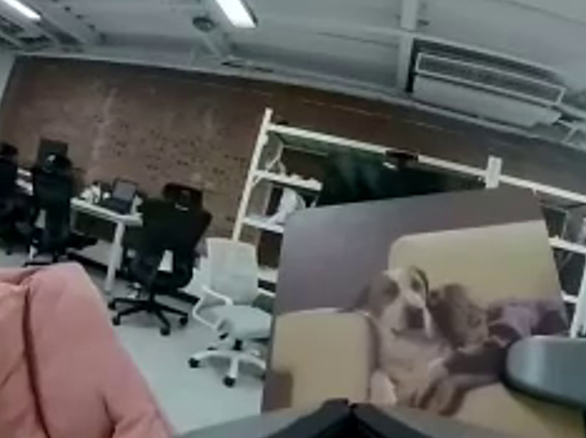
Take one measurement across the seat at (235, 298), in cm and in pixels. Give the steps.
True size: about 82.5 cm
Edge pixels: (224, 360), (245, 244)
Size in the image = sqrt((245 - 224)^2 + (360 - 244)^2) = 118 px
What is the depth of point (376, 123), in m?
3.854
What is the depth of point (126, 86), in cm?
417.9
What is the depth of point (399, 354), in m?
0.175
